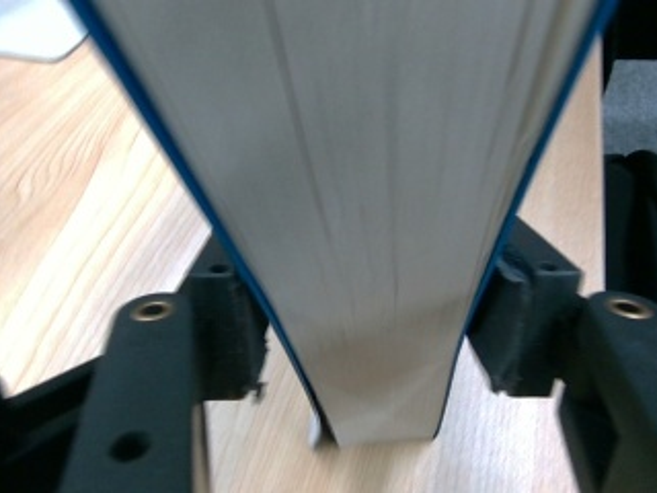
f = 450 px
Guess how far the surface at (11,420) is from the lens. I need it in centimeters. 6.2 centimeters.
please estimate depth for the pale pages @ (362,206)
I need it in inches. 2.4 inches.
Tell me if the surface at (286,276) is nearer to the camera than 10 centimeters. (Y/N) Y.
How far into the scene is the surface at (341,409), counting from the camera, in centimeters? 11.4 centimeters.
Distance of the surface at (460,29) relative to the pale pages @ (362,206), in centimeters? 2.5 centimeters.
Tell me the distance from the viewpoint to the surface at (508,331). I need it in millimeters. 81 millimeters.
